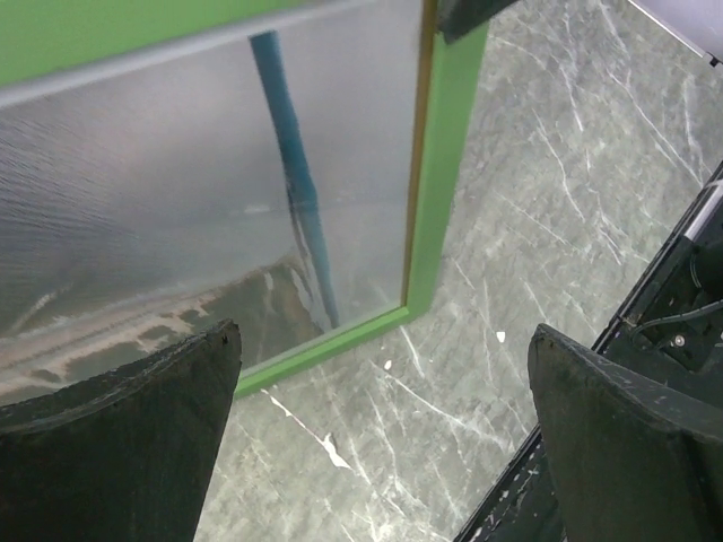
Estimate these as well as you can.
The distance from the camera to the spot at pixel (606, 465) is 8.8 centimetres.
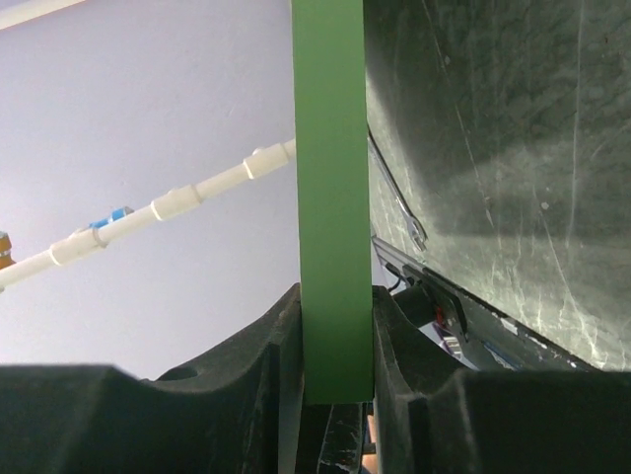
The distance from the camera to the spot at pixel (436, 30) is 33.7 centimetres.
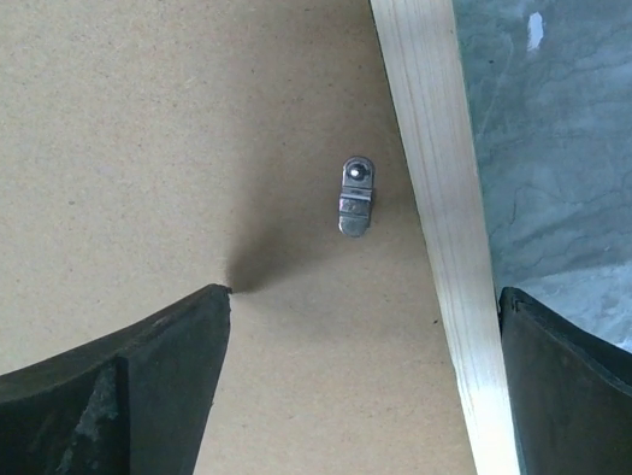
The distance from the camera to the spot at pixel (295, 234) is 14.8 centimetres.
